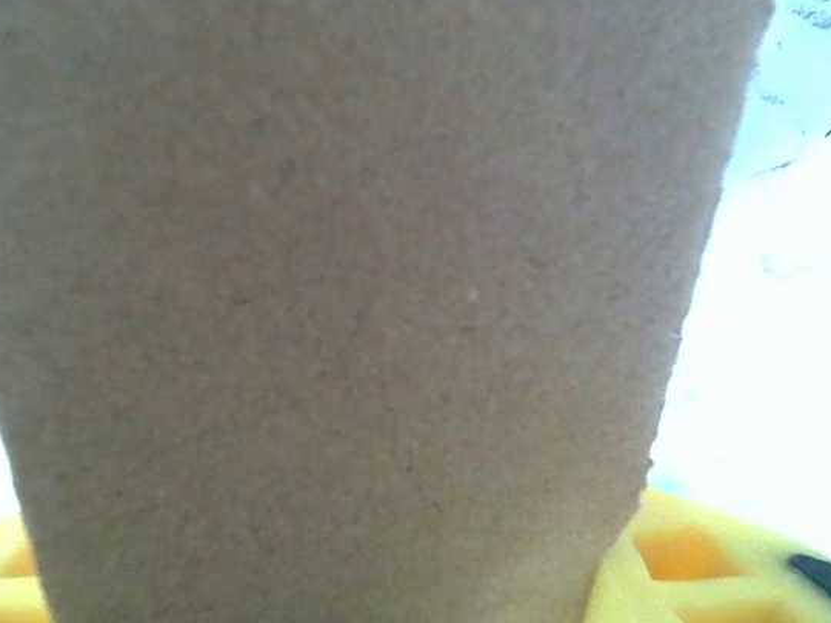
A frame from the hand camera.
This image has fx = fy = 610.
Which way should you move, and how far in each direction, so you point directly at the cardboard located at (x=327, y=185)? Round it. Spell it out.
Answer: zero centimetres left, six centimetres up
